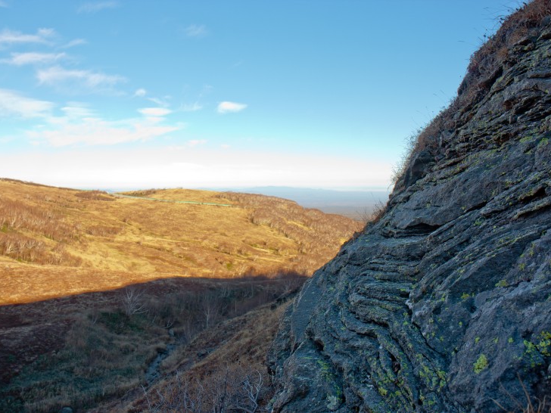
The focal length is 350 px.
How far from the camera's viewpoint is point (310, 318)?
29.9ft

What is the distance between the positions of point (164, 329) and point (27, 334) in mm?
13689

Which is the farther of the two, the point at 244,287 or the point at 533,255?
the point at 244,287

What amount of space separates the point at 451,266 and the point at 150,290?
43.6 m

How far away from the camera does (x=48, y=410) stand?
70.2 ft

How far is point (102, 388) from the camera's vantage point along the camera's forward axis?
24525 millimetres

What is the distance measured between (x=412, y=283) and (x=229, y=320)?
28855mm

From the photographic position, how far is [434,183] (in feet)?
31.1

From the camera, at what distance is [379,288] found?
24.7ft

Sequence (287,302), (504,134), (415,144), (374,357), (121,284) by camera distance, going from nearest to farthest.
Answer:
(374,357) → (504,134) → (415,144) → (287,302) → (121,284)

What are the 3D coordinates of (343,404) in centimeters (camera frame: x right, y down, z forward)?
(120, 348, 614)

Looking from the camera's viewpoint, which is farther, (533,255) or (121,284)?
(121,284)

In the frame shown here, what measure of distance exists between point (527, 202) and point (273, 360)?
7504 mm

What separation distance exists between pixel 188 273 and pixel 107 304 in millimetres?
21228

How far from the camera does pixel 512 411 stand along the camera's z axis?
4056 mm

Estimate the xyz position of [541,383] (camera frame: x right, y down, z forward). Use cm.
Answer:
(309, 206, 410)

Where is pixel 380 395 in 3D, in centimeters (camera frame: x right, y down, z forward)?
(167, 302, 557)

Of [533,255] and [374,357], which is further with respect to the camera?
[374,357]

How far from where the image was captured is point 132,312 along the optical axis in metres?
38.4

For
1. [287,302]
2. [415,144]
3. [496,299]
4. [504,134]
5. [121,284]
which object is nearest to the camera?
[496,299]

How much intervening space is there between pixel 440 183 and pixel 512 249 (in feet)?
12.1

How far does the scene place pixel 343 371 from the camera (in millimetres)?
6662

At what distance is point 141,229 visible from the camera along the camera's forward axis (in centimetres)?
7835
